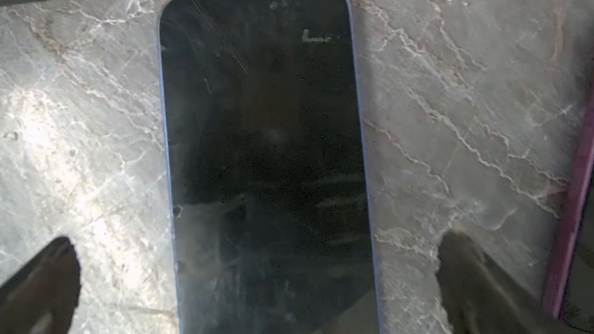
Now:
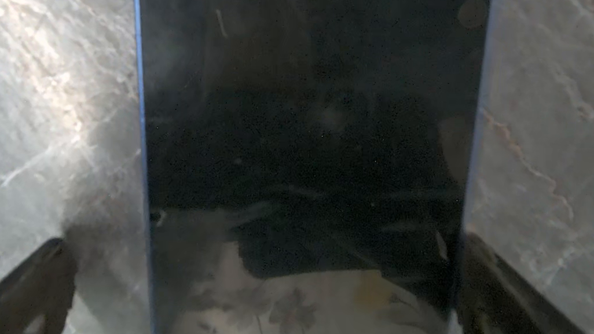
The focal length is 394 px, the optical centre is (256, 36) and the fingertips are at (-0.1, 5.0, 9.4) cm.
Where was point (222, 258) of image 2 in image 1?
[218, 234]
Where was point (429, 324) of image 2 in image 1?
[361, 274]
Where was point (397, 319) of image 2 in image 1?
[338, 272]
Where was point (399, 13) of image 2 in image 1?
[304, 69]
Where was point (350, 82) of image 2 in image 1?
[283, 111]
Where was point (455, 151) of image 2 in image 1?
[352, 149]
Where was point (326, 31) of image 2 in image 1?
[266, 83]
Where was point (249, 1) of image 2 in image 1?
[222, 72]
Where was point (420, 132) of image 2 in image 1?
[329, 138]
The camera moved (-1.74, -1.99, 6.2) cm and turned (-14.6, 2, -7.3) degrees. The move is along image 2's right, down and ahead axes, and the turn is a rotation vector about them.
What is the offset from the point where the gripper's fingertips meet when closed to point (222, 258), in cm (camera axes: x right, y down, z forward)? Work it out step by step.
Match in image 1: (218, 234)
Lens distortion: small
Corrected for the turn = (218, 234) rotated by (14.6, -2, 7.3) degrees = (191, 115)
Shift in y = 115 - 258 = -143 px
Pixels from centre = 115 - 36 = 79 px
Depth = (focal length · move down - pixels from centre · move ahead) / shift = (394 · (-1.99) - 79 · 6.2) / (-143) = (-784.06 - 489.8) / (-143) = -1273.86 / (-143) = 8.9 cm
Right of the camera ≈ -0.8 cm
Down from the camera ≈ 4.7 cm
Offset = (right, down, depth) - fingertips = (-0.8, 4.7, 8.9) - (-0.1, 5.0, 9.4) = (-0.7, -0.3, -0.5) cm
If I closed now, would that point be between the fingertips? yes
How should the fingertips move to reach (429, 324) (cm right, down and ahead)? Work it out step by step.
Match in image 1: (361, 274)
Lens distortion: small
Corrected for the turn = (361, 274) rotated by (14.6, -2, 7.3) degrees = (314, 161)
Shift in y = 161 - 324 = -163 px
Pixels from centre = 161 - 36 = 125 px
Depth = (focal length · move down - pixels from centre · move ahead) / shift = (394 · (-1.99) - 125 · 6.2) / (-163) = (-784.06 - 775) / (-163) = -1559.06 / (-163) = 9.6 cm
Right of the camera ≈ 4.2 cm
Down from the camera ≈ 6.6 cm
Offset = (right, down, depth) - fingertips = (4.2, 6.6, 9.6) - (-0.1, 5.0, 9.4) = (4.3, 1.6, 0.2) cm
If I closed now, would that point be between the fingertips? maybe
